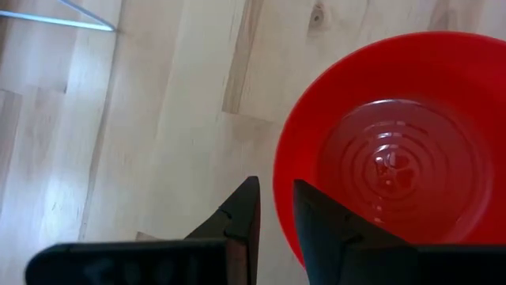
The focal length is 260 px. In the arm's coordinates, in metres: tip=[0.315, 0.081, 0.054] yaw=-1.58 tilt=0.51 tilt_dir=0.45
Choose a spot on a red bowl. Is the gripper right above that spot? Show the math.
Red bowl: pixel (392, 139)
Spot straight below the gripper: (280, 189)
Offset right in the image: about 0.057 m
Offset up in the image: about 0.025 m
Image right, in the arm's axes = (cos(yaw), sin(yaw)) = (cos(-1.58), sin(-1.58)) = (-0.009, -1.000)
Image up, in the arm's axes = (-sin(yaw), cos(yaw)) = (1.000, -0.009)
Move = offset right * image right + offset up * image up = 0.057 * (-0.009, -1.000) + 0.025 * (1.000, -0.009) = (0.024, -0.057) m
New position = tip + move = (0.315, 0.081) + (0.024, -0.057) = (0.339, 0.024) m
Distance to move = sqrt(0.024^2 + (-0.057)^2) = 0.062 m
Lined up (within 0.02 m)? 0.062 >= 0.02, so no
